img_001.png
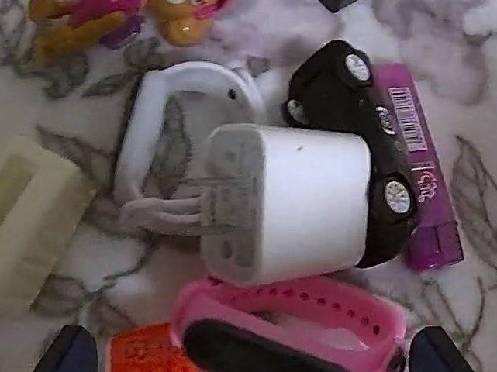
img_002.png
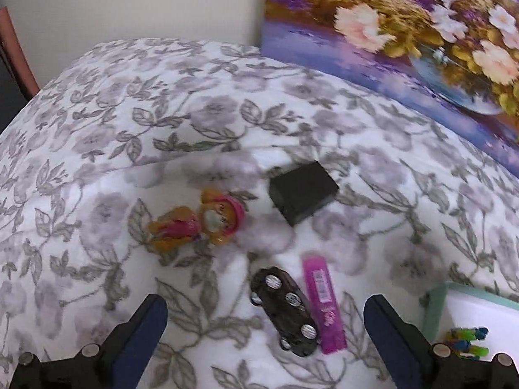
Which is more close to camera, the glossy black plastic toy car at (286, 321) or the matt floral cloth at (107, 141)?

The glossy black plastic toy car

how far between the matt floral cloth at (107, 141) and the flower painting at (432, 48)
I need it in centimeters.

45.8 centimetres

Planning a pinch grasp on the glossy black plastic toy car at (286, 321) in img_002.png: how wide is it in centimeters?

3.1 centimetres

